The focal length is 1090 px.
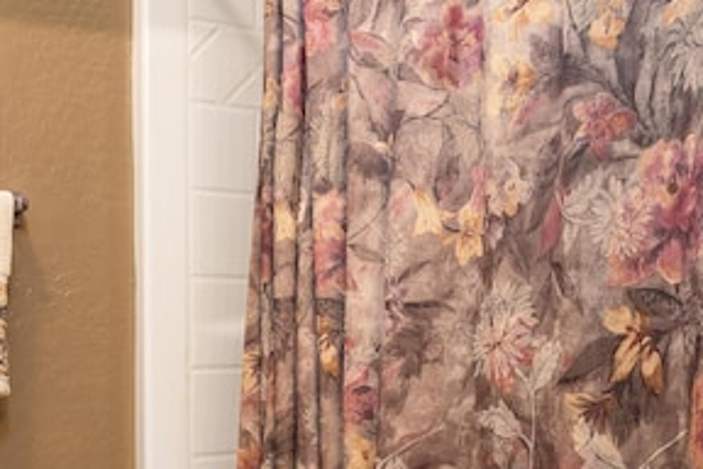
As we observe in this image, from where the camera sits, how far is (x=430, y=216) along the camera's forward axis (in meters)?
1.40

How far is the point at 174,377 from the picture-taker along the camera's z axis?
197cm

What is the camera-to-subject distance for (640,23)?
121 centimetres

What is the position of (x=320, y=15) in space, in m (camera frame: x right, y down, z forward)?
(-0.05, -0.31, 1.57)

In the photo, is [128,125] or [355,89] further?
[128,125]

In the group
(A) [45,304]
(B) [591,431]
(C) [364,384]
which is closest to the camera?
(B) [591,431]

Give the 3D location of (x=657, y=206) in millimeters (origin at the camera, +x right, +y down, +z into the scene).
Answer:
(318, -27, 1177)

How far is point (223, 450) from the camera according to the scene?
200cm

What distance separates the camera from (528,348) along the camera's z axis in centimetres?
129

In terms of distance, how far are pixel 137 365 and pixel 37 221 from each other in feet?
1.05

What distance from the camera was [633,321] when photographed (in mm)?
1191

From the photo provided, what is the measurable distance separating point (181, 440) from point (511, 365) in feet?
2.80

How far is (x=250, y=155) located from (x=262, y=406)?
0.62m

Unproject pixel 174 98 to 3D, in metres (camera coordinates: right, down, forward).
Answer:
(-0.33, -0.25, 2.01)

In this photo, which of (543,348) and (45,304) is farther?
(45,304)

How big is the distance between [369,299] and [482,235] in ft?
0.61

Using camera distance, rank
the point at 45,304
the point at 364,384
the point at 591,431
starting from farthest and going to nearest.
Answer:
1. the point at 45,304
2. the point at 364,384
3. the point at 591,431

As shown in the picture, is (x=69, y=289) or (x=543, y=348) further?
(x=69, y=289)

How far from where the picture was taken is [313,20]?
5.18ft

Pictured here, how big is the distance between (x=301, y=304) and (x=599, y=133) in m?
0.51

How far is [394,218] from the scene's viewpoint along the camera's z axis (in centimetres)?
143

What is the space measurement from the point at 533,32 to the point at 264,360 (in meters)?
0.64

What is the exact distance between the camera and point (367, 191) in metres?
1.47
